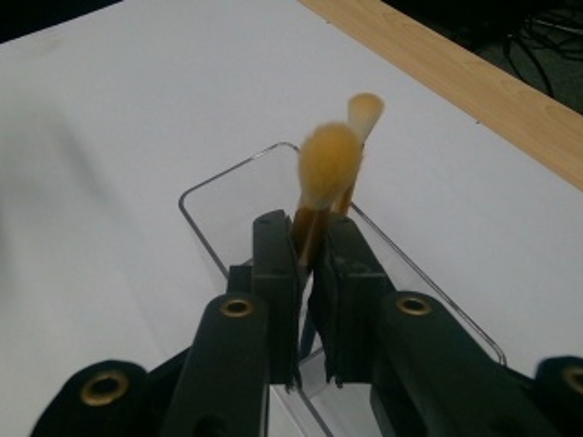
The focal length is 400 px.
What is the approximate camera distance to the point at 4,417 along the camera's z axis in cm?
21.3

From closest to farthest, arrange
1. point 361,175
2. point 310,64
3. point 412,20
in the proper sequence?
point 361,175
point 310,64
point 412,20

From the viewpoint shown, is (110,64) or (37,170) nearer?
(37,170)

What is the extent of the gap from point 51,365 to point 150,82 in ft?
0.89

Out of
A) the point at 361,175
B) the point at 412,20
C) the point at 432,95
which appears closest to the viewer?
the point at 361,175

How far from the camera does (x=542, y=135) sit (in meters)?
0.36

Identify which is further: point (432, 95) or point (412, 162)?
point (432, 95)

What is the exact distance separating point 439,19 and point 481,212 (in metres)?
1.44

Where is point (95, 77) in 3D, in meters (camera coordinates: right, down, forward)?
(-0.200, -0.144, 0.390)

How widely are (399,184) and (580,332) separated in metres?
0.14

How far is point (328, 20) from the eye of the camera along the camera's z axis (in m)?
0.47

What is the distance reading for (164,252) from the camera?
27.5 cm

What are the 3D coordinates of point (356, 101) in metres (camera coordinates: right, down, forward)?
(0.023, -0.043, 0.145)

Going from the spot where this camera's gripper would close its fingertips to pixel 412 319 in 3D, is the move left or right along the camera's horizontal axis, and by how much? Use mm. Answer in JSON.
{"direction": "right", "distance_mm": 19}

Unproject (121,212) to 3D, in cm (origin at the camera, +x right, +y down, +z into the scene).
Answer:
(-13.0, -0.5, 29.5)

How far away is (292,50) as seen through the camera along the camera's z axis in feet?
1.34

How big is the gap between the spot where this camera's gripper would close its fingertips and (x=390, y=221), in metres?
0.19

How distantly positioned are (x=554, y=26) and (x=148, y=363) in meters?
1.89

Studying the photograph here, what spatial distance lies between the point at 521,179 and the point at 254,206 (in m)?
0.22

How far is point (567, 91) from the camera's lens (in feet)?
4.47

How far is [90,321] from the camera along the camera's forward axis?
0.807 feet

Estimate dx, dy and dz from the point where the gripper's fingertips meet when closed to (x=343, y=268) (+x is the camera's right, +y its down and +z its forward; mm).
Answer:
(9, 3, -35)

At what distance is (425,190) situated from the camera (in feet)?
0.99

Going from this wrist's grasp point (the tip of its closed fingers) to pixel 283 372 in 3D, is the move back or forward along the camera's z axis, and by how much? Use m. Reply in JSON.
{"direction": "back", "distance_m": 0.034}

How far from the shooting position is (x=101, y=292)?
257 millimetres

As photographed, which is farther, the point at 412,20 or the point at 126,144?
the point at 412,20

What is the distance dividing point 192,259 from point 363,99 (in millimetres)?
172
